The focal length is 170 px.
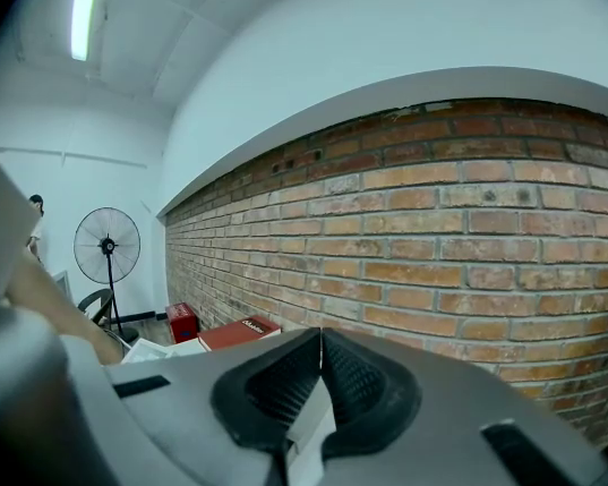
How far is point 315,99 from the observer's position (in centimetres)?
33.6

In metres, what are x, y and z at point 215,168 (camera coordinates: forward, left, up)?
(0.710, 0.408, 0.335)

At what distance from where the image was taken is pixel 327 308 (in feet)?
1.566

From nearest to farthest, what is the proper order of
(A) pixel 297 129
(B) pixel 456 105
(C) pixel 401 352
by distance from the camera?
(C) pixel 401 352
(B) pixel 456 105
(A) pixel 297 129

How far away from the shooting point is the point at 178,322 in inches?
41.76

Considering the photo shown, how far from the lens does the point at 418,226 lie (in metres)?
0.330

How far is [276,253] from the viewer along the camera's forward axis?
1.999 ft

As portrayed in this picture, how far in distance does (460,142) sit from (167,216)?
272.5 cm

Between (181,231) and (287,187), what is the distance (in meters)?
1.347

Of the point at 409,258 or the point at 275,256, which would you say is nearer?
the point at 409,258

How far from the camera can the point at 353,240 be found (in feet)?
1.411

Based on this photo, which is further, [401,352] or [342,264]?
[342,264]

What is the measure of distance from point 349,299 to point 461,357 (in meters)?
0.317

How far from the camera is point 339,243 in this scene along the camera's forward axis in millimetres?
456

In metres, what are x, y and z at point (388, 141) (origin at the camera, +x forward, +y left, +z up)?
(0.363, -0.212, 0.263)

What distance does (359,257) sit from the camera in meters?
0.420

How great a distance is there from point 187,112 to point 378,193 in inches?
76.42
